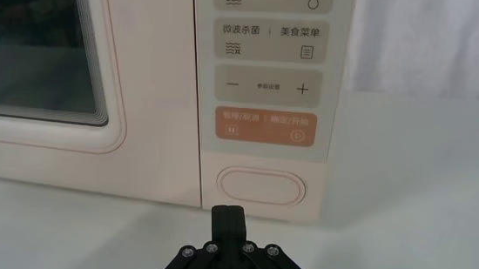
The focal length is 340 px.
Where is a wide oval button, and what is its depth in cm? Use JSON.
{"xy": [262, 187], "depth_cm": 22.5}
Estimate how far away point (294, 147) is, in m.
0.205
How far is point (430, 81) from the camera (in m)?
0.480
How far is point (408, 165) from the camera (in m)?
0.306
